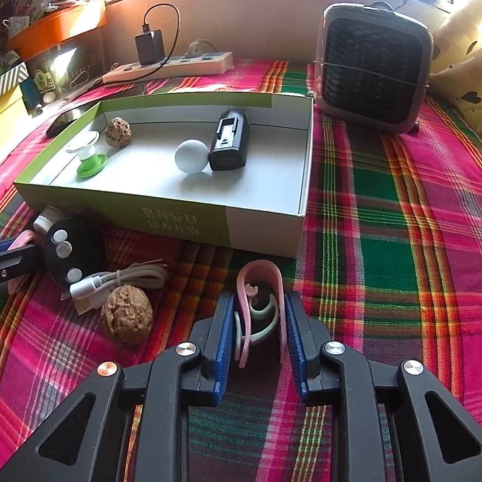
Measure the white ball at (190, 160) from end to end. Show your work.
Physical span ≈ 2.6 cm
Endpoints: (189, 174), (193, 139)
Apparent span = √((193 − 189)² + (174 − 139)²) = 35 px
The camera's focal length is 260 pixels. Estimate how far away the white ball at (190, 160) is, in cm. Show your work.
Depth = focal length × physical span / apparent span = 260 × 2.6 / 35 = 19.3 cm
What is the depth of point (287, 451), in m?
0.08
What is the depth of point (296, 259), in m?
0.15
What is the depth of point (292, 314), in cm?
10.1
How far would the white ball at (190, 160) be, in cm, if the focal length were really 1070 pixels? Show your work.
Depth = focal length × physical span / apparent span = 1070 × 2.6 / 35 = 79.5 cm
